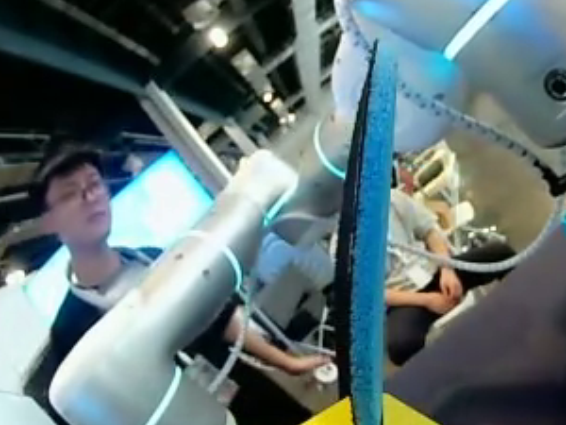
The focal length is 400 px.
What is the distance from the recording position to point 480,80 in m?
0.170

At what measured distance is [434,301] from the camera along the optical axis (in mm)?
1619

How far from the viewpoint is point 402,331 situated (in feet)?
5.504

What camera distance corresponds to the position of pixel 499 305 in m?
0.817

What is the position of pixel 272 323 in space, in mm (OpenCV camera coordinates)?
(-87, 768, 2704)

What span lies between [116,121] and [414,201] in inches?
231.83

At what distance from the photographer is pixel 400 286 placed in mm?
1766

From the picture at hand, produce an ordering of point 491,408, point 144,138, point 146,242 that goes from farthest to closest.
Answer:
1. point 144,138
2. point 146,242
3. point 491,408

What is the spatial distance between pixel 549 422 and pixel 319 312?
8.026 feet

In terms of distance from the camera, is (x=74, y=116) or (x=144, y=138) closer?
(x=74, y=116)

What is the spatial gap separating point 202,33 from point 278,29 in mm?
1637

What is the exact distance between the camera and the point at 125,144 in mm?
6697

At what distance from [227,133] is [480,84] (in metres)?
7.825

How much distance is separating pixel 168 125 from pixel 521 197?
5.636 metres

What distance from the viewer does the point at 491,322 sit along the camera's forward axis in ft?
2.602

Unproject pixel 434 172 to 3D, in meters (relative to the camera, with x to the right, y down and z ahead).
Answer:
(1.104, -0.307, 2.765)

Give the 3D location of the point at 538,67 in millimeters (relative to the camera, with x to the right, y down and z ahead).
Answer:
(109, -69, 142)

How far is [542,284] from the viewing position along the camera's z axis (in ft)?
2.453

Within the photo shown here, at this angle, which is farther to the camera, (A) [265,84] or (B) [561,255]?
(A) [265,84]

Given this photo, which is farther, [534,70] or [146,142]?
[146,142]

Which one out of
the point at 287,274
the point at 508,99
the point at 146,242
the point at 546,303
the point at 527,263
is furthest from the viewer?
the point at 287,274

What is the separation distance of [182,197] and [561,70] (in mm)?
1885

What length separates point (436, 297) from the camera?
162.5 cm
